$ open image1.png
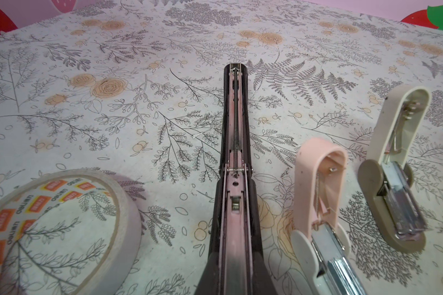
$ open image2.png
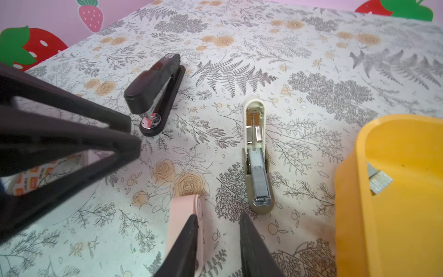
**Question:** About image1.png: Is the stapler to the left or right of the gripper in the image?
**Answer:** right

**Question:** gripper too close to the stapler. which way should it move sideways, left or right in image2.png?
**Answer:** right

